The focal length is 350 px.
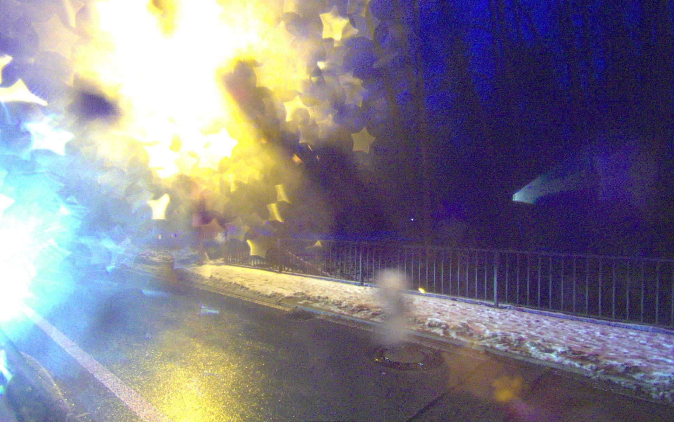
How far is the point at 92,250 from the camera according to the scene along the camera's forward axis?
56.9 feet

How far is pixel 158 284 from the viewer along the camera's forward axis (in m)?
14.7

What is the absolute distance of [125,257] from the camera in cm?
1396

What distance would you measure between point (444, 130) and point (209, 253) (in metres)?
11.1

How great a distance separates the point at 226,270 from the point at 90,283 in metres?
3.27

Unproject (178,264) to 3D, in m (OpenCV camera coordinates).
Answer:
(-5.09, 1.78, 11.65)

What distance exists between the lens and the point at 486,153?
22043 millimetres

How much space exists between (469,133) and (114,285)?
20.8 metres

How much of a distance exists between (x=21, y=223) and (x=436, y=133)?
162 feet

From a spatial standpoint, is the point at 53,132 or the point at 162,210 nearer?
the point at 53,132

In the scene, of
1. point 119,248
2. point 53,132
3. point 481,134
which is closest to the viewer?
point 119,248

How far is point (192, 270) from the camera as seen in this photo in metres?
10.3

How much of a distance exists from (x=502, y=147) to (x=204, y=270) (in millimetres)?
18971

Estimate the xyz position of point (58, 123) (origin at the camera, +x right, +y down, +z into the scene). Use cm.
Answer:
(-3115, -958, 3990)

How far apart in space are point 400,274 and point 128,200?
2595 inches

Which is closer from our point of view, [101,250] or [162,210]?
[101,250]

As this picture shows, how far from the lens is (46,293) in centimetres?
710

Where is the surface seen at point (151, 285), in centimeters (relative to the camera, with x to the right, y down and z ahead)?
(-759, 307, 1471)

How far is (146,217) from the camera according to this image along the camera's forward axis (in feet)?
169

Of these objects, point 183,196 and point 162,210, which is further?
point 183,196

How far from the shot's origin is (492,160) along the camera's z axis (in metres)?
18.1

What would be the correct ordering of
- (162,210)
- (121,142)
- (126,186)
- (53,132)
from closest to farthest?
(53,132), (162,210), (126,186), (121,142)

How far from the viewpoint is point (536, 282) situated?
57.3ft
